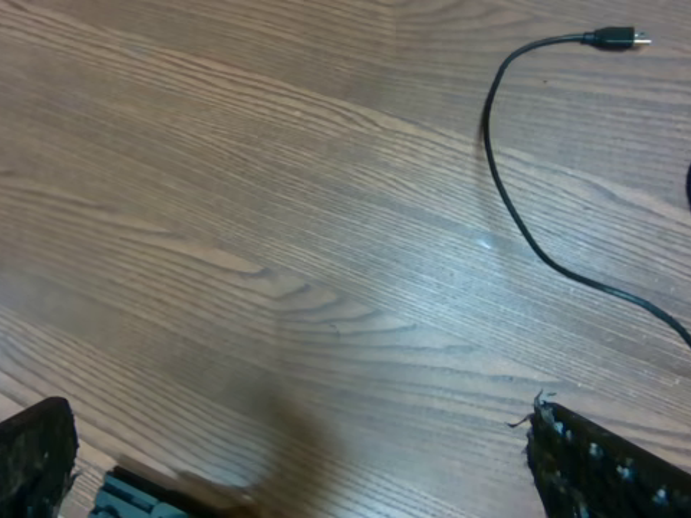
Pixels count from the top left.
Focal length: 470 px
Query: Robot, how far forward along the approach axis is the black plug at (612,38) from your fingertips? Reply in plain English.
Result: Depth-wise, along the approach, the black plug at (612,38) lies in front of the fingers by 13.9 in.
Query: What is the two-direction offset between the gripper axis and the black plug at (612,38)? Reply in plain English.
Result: Aligning the claw with the black plug at (612,38) in the gripper frame takes 9.9 in to the right and 2.7 in up.
